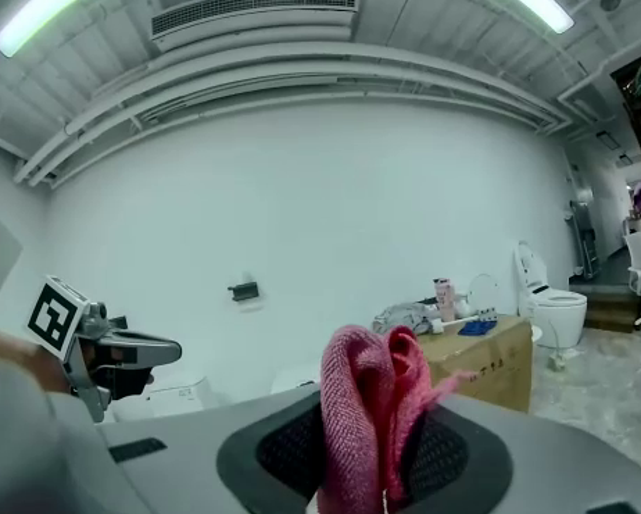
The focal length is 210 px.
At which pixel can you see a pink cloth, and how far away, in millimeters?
(357,404), 75 millimeters

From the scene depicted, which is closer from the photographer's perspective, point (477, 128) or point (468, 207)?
point (468, 207)

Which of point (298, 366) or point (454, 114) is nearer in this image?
point (298, 366)

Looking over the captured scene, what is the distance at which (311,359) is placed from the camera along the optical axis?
1.329 meters

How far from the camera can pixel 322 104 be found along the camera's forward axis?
1.591 meters

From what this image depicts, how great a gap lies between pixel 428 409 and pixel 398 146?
1.869 meters

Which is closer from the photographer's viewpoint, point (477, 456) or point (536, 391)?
point (477, 456)

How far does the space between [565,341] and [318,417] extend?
214.3 centimetres

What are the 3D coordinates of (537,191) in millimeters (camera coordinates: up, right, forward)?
(883, 2434, 1596)

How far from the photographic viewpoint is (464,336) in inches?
28.08

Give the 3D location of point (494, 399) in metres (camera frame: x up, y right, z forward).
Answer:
(-0.590, 0.696, 0.551)

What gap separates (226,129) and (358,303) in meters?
1.649

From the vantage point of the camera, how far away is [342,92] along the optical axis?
1534mm

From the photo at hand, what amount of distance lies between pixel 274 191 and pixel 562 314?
2.424 meters

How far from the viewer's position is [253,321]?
1357mm

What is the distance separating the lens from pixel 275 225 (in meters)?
1.438

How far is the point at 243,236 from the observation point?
1.424 m

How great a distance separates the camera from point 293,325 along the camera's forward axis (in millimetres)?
1358
